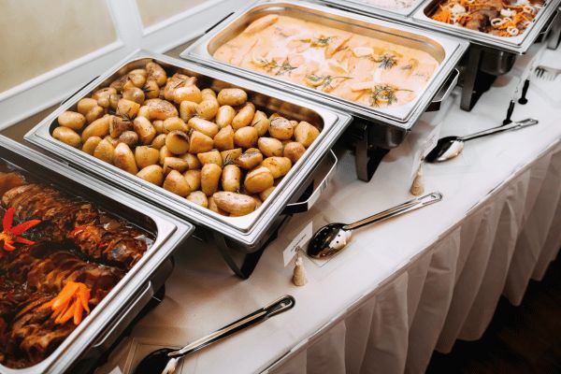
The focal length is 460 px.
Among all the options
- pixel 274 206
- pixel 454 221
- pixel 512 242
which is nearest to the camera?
pixel 274 206

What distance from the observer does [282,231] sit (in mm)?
1363

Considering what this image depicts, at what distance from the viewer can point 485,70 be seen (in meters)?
1.65

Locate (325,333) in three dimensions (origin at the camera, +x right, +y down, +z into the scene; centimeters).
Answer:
(11, 37, 116)

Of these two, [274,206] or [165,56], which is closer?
[274,206]

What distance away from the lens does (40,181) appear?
4.05 ft

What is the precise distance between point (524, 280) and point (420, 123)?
30.9 inches

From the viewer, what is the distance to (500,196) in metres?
1.46

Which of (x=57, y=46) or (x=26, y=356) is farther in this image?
(x=57, y=46)

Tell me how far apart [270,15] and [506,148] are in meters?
1.01

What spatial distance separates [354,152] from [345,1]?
734mm

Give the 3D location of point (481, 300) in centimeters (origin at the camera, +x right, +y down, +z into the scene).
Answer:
(76, 43, 174)

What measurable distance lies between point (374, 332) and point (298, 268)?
35 centimetres

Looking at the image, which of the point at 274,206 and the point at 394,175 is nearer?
the point at 274,206

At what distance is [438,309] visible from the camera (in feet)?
4.97

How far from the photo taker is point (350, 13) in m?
1.75

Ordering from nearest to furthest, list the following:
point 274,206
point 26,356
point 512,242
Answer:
point 26,356
point 274,206
point 512,242

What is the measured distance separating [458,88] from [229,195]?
118cm

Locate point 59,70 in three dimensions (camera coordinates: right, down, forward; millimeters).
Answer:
(-799, -420, 1666)

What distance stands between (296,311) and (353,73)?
0.84 m

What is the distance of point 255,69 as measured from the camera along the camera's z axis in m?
1.59

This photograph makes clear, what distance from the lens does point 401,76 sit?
1555 mm

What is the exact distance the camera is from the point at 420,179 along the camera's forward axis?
4.63 ft
